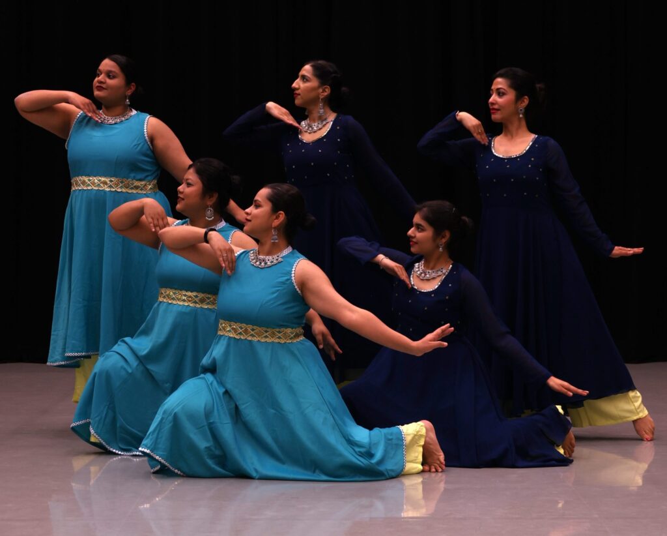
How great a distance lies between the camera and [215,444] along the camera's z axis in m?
7.40

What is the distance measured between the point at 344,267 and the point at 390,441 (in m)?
1.65

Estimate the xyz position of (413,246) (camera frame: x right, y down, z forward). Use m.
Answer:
(0.29, -0.08, 8.13)

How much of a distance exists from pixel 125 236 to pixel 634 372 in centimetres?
406

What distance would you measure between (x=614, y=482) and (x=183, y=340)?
1736 mm

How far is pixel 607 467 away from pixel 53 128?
2844 millimetres

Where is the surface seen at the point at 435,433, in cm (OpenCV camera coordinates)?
(35, 57, 781)

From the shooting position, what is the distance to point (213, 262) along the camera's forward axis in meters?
7.89

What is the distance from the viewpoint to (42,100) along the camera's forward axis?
354 inches

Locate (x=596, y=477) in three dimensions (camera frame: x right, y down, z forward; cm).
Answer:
(86, 68, 742)

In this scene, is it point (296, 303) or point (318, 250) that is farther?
point (318, 250)

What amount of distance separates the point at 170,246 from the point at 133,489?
1132 millimetres

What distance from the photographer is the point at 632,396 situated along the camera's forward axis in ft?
28.4

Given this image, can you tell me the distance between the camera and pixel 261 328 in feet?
24.7

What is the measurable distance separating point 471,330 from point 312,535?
112 inches

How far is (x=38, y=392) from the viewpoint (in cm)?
1067

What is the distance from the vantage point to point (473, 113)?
11.8m

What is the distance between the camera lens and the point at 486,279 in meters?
8.88

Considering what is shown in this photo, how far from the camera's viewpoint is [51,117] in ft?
30.0
